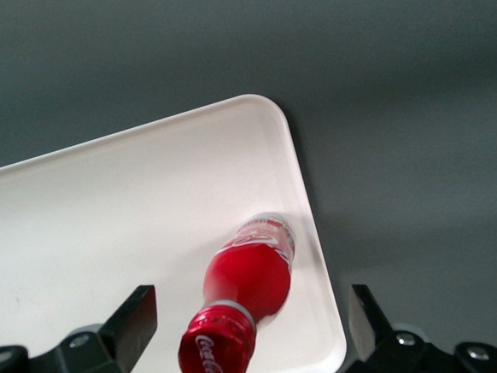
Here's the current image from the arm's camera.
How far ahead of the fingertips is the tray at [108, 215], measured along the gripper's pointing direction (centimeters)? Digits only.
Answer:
16.0
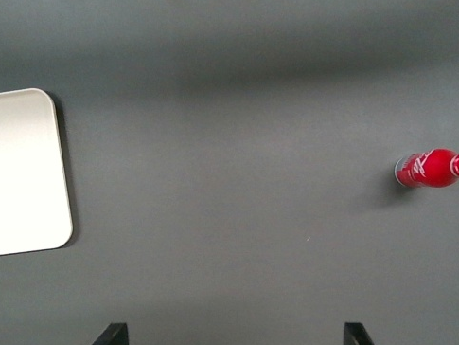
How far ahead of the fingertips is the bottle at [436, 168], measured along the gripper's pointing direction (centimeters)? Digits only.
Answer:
30.9
